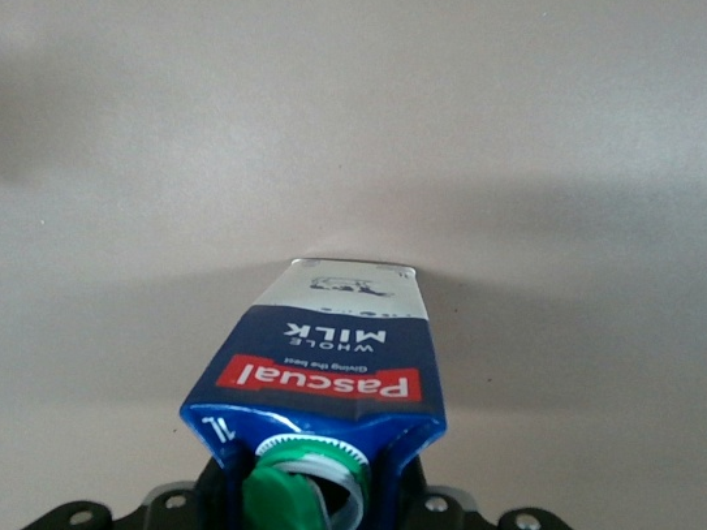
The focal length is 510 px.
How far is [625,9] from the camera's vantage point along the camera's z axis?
28.5cm

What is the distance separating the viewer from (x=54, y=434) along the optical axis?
34.5cm

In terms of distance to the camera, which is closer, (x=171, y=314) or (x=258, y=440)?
(x=258, y=440)

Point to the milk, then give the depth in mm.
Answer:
[322, 362], 150 mm

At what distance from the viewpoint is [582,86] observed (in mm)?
293

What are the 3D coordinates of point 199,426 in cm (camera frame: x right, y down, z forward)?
(-3.9, 4.1, 12.6)

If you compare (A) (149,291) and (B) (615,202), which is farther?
(A) (149,291)

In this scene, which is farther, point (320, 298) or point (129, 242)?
point (129, 242)

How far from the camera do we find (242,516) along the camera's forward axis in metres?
0.121

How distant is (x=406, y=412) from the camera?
0.125m

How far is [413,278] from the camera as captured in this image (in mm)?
291

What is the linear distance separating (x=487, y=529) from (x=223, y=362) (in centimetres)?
8.2

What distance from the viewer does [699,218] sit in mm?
303

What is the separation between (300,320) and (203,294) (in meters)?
0.161

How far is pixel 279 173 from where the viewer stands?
0.308 metres

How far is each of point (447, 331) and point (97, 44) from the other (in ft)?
0.894

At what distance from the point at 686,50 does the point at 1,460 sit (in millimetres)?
514

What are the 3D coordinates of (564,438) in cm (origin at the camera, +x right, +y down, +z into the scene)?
(14.1, 11.6, 33.1)
